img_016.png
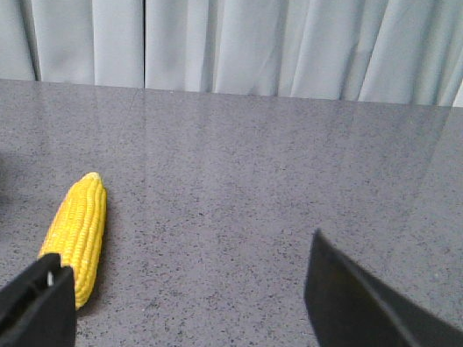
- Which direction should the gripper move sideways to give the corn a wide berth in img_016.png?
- Right.
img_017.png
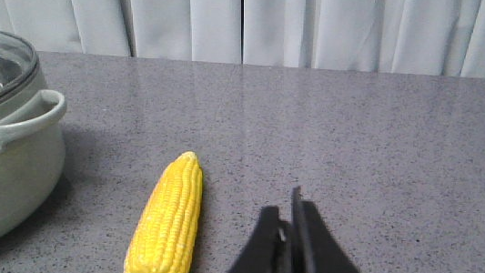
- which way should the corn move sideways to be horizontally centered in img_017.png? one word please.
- Right.
